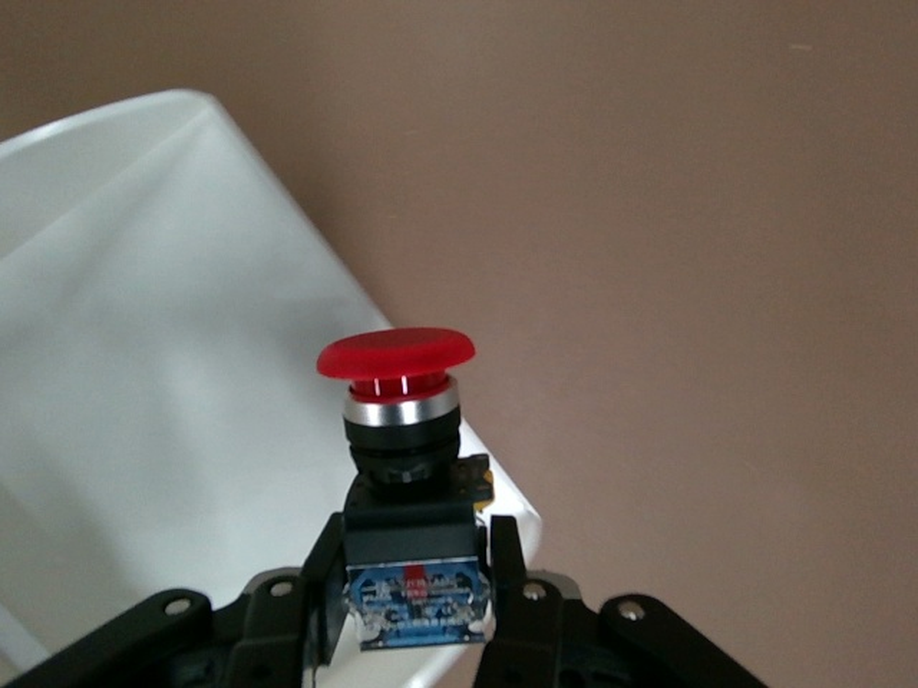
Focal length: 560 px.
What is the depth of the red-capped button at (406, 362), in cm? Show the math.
Real size ≈ 3.9 cm
Edges: (322, 373), (474, 354)
Size in the image = √((474 − 322)² + (373 − 354)²) = 153 px
Distance from the camera = focal length × real size / size in the image = 560 × 3.9 / 153 = 14.3 cm
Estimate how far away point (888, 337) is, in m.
0.426
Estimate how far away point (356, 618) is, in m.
0.139
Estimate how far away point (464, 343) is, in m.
0.144
